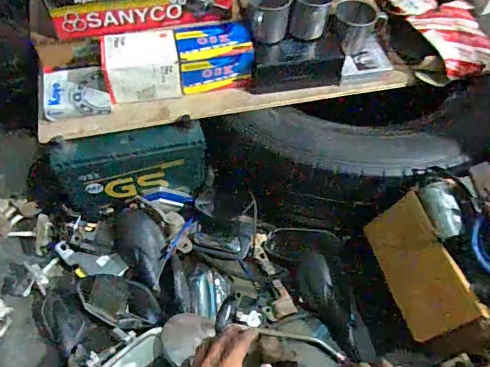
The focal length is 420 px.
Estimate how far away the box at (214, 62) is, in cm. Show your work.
Edges: (178, 61), (253, 51)
Real span ≈ 11.8 cm
Span in the image = √((253 - 178)² + (61 - 51)²) = 76 px
Depth = focal length × real span / span in the image = 420 × 11.8 / 76 = 65.2 cm
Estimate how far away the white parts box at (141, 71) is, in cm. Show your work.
Edges: (103, 70), (179, 62)
Real span ≈ 11.5 cm
Span in the image = √((179 - 103)² + (70 - 62)²) = 76 px
Depth = focal length × real span / span in the image = 420 × 11.5 / 76 = 63.6 cm
